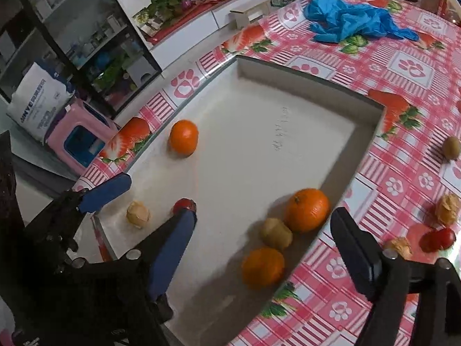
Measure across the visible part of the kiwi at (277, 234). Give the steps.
True size ≈ 2.7 cm
Edges: (261, 227), (292, 241)
Size in pixels = √((292 − 261)² + (241 − 227)²) = 34 px
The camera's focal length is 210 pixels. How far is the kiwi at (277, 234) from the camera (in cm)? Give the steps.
Depth = focal length × true size ÷ size in pixels = 210 × 2.7 ÷ 34 = 16.7 cm
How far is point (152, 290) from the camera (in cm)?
6.3
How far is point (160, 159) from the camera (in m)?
0.252
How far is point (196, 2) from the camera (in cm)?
131.5
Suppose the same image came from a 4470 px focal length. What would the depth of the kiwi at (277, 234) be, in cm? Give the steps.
Depth = focal length × true size ÷ size in pixels = 4470 × 2.7 ÷ 34 = 355.0 cm
